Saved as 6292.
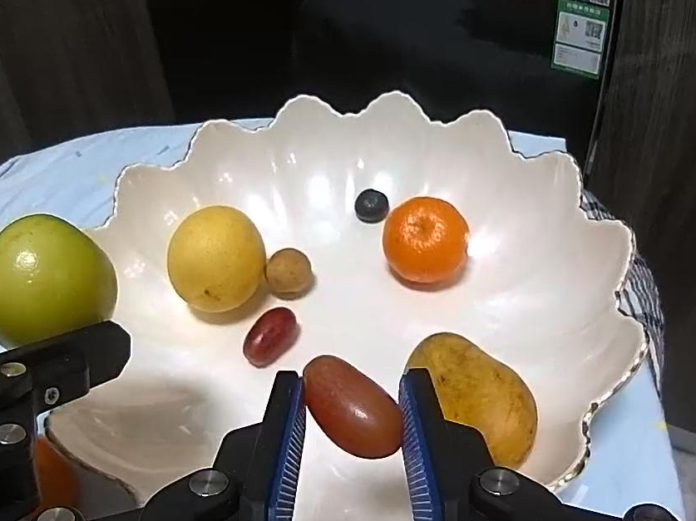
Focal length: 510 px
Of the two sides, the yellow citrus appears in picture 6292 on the left.
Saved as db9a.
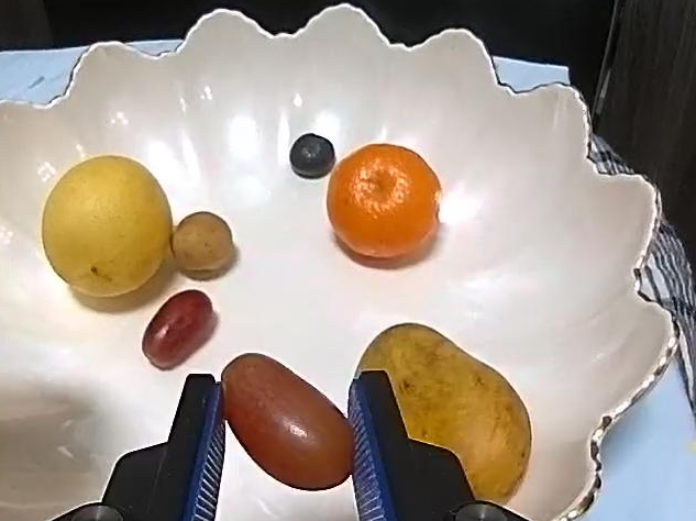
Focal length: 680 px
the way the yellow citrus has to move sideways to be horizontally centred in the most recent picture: right.
